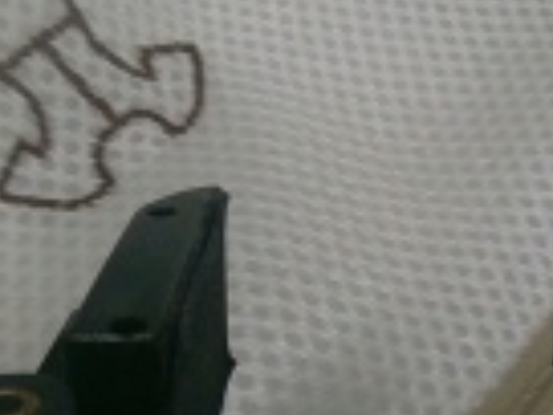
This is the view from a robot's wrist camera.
<question>Estimate the camera's range to pixel x=302, y=303. In m, please. Answer in JSON.</question>
<answer>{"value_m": 0.154}</answer>
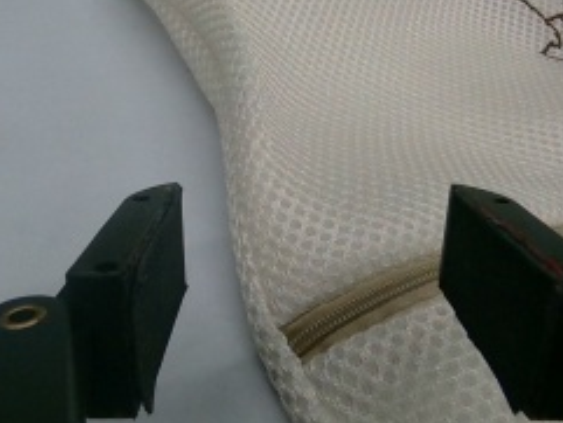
<question>Estimate the camera's range to pixel x=195, y=358. In m, please. Answer in JSON.</question>
<answer>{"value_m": 0.125}</answer>
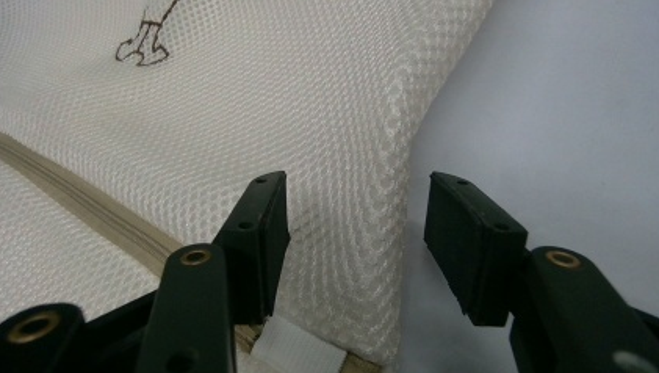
<question>Estimate the camera's range to pixel x=302, y=74. In m, please. Answer in JSON.</question>
<answer>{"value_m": 0.158}</answer>
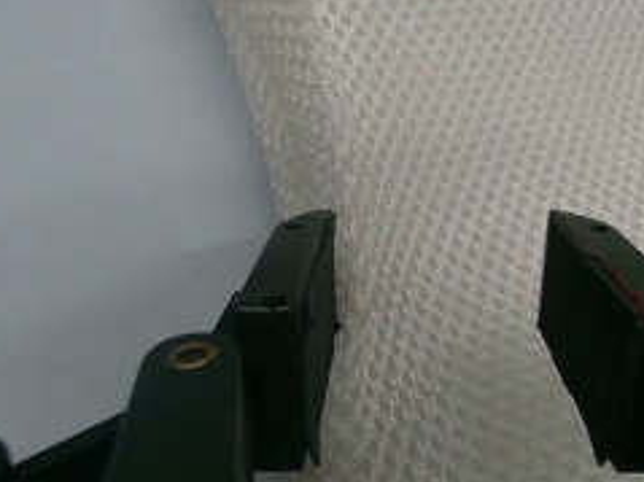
<question>Estimate the camera's range to pixel x=526, y=410. In m, please. Answer in JSON.</question>
<answer>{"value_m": 0.099}</answer>
